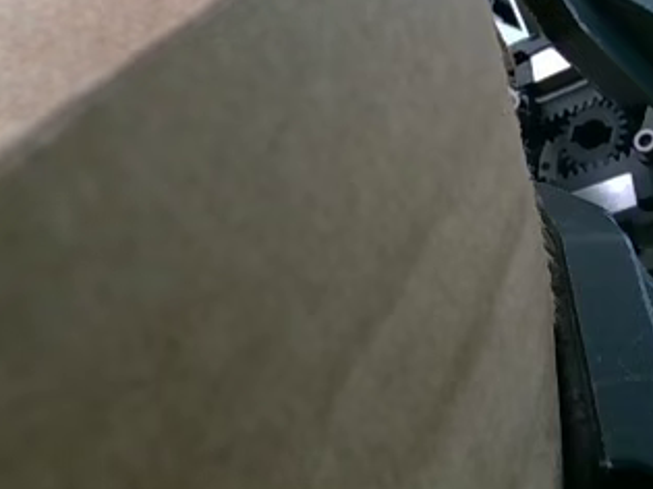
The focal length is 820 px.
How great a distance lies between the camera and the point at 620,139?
0.485ft

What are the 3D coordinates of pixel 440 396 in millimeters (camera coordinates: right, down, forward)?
(8, 11, 59)

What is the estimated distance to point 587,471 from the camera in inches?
2.34

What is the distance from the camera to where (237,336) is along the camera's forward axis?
4.9 cm

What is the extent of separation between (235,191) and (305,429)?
16 mm

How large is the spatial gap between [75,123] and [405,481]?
3.2cm

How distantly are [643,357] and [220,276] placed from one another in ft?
0.111

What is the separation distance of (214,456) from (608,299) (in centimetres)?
3.5

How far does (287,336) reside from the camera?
51 millimetres

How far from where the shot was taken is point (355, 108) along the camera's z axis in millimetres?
53

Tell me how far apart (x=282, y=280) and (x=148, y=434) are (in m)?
0.011

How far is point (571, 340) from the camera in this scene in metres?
0.065

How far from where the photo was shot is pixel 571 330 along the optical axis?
6.5 cm

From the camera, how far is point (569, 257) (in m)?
0.071

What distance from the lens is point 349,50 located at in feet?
0.172

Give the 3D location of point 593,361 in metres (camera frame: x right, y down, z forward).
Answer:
(0.021, 0.009, 0.063)

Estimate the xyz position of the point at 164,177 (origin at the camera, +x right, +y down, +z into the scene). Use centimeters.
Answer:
(-0.9, -0.4, 4.6)
